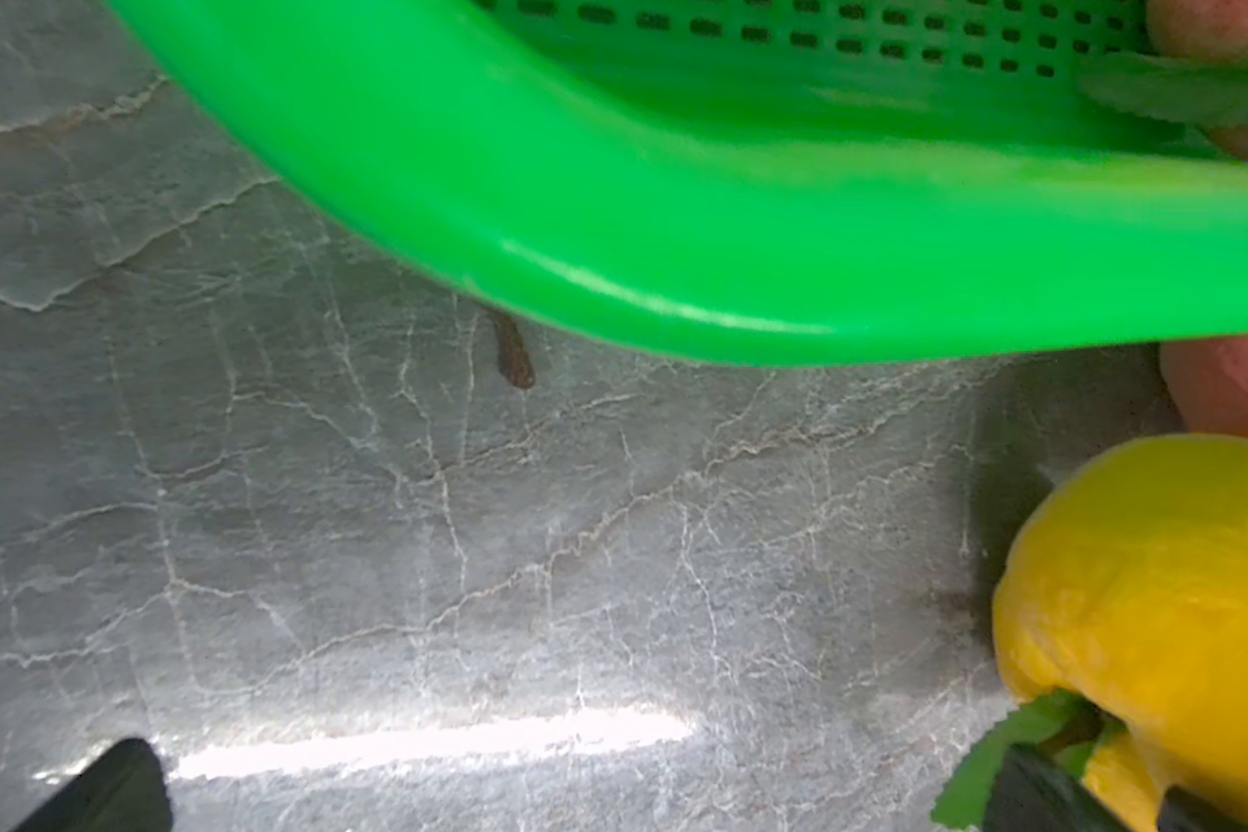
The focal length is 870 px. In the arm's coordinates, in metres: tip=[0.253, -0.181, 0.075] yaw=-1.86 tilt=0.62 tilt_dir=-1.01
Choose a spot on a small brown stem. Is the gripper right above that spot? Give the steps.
Small brown stem: at (515, 354)
Where the gripper would land: (408, 599)
Offset right in the picture ~ 0.020 m
Offset up in the picture ~ 0.039 m
Picture right, in the arm's axes = (cos(yaw), sin(yaw)) = (cos(-1.86), sin(-1.86)) = (-0.285, -0.958)
Picture up, in the arm's axes = (-sin(yaw), cos(yaw)) = (0.958, -0.285)
Move = offset right * picture right + offset up * picture up = 0.020 * (-0.285, -0.958) + 0.039 * (0.958, -0.285) = (0.032, -0.030) m
Target = tip + move = (0.253, -0.181) + (0.032, -0.030) = (0.285, -0.211) m
Length of the move = sqrt(0.032**2 + (-0.030)**2) = 0.044 m
Lined up (within 0.02 m)? 0.044 >= 0.02, so no
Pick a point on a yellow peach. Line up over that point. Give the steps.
Yellow peach: at (1214, 635)
Where the gripper would land: (408, 599)
Offset right in the picture ~ 0.131 m
Offset up in the picture ~ -0.008 m
Picture right, in the arm's axes = (cos(yaw), sin(yaw)) = (cos(-1.86), sin(-1.86)) = (-0.285, -0.958)
Picture up, in the arm's axes = (-sin(yaw), cos(yaw)) = (0.958, -0.285)
Move = offset right * picture right + offset up * picture up = 0.131 * (-0.285, -0.958) + (-0.008) * (0.958, -0.285) = (-0.045, -0.123) m
Target = tip + move = (0.253, -0.181) + (-0.045, -0.123) = (0.208, -0.304) m
Length of the move = sqrt((-0.045)**2 + (-0.123)**2) = 0.131 m
Lined up before the move (within 0.02 m)? 0.131 >= 0.02, so no
